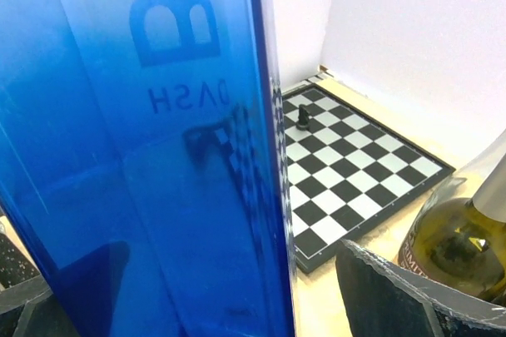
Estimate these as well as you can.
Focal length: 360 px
Is the blue bottle at (107, 97) right of the gripper or left of it?
left
State the lateral offset of the label at (406, 258) with respect to the gripper tips. Report lengths in centimetres.
14 cm right
The wine bottle at (463, 249) closer than 30 cm to the fingertips? True or false?
true
Tell me the along-axis distance from the gripper's tips to the label at (406, 258). Report lengths in centimetres.
8 cm
